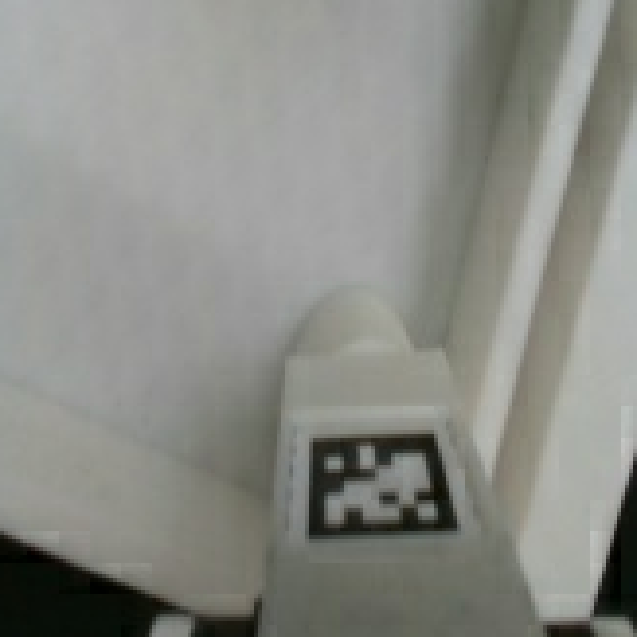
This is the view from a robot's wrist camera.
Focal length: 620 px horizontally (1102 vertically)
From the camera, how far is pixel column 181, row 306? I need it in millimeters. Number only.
137

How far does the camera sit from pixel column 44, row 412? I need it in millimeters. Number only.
134

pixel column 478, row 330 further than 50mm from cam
Yes

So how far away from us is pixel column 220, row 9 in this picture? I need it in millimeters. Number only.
128

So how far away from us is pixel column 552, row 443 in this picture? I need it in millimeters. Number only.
127

